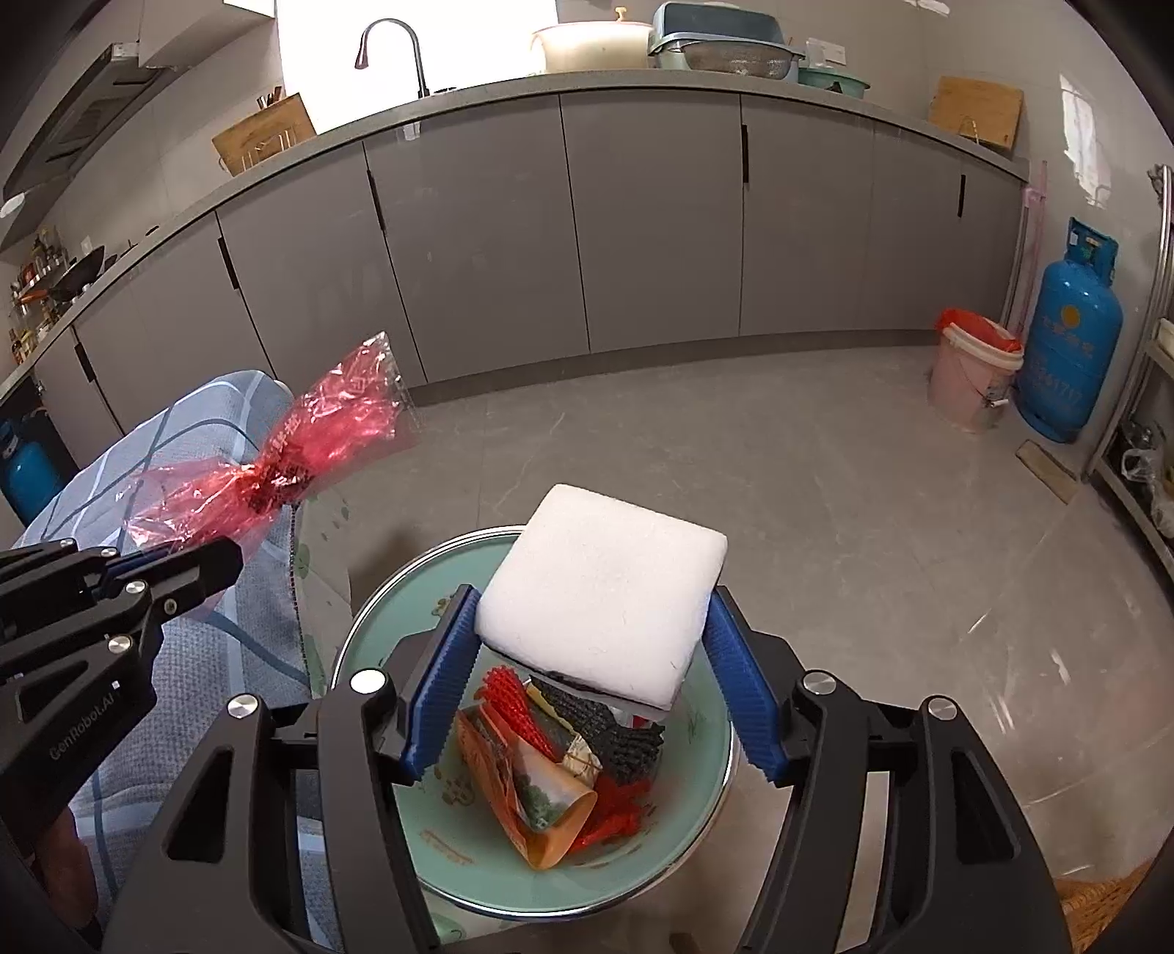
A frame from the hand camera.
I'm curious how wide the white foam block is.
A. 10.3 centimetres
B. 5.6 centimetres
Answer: B. 5.6 centimetres
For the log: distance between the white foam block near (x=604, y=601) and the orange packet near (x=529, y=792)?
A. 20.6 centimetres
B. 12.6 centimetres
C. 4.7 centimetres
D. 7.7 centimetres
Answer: A. 20.6 centimetres
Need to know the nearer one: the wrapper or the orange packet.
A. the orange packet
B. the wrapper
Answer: B. the wrapper
